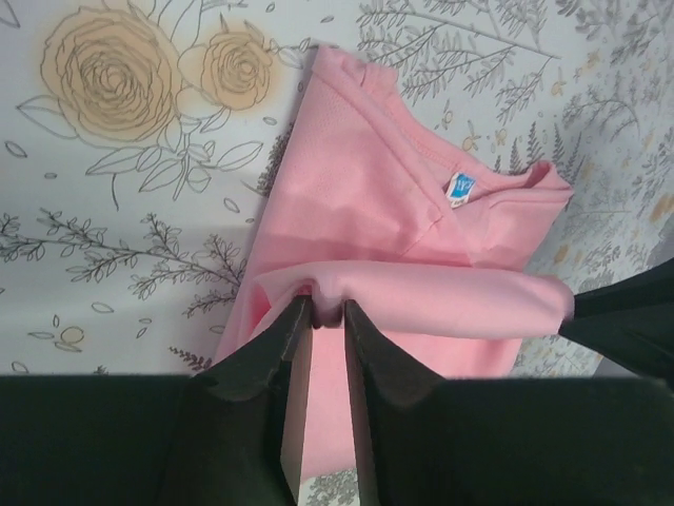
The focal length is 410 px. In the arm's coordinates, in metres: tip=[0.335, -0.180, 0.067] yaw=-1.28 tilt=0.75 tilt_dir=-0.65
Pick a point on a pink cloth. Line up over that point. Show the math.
Pink cloth: at (361, 226)
Where the gripper would land: (296, 285)
Error right in the image ≈ 0.047 m
Error up in the image ≈ 0.008 m
Image right, in the arm's axes = (cos(yaw), sin(yaw)) = (cos(-1.28), sin(-1.28)) = (0.287, -0.958)
Image up, in the arm's axes = (-sin(yaw), cos(yaw)) = (0.958, 0.287)
Move = error right * image right + error up * image up = 0.047 * (0.287, -0.958) + 0.008 * (0.958, 0.287) = (0.021, -0.043) m
Target = tip + move = (0.335, -0.180) + (0.021, -0.043) = (0.356, -0.223) m
Length of the move = sqrt(0.021^2 + (-0.043)^2) = 0.048 m
Lined up before the move (within 0.02 m)? 0.048 >= 0.02, so no
